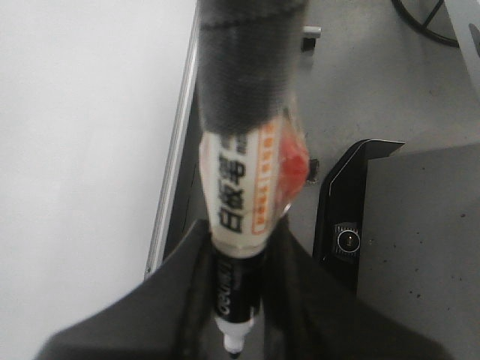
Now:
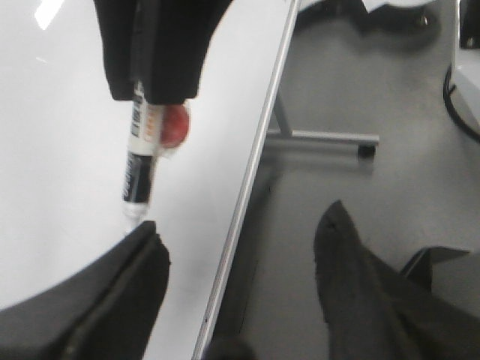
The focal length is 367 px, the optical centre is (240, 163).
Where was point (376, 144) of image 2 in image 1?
[316, 36]
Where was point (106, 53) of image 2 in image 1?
out of view
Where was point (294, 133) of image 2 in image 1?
hidden
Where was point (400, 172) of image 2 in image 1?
[339, 65]
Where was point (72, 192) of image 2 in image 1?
out of view
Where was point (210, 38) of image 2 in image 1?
moved
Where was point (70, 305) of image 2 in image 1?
on the gripper
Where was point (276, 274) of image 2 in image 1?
hidden
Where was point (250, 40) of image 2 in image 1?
out of view
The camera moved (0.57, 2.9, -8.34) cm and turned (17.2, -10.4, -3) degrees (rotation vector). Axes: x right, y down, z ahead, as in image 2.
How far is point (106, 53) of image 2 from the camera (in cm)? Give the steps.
Same point in image 1: out of view, so can't triangulate
Depth by eye ≈ 16.6 cm
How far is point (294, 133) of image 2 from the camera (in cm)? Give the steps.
Same point in image 1: hidden, so can't triangulate
Depth by eye ≈ 126.3 cm
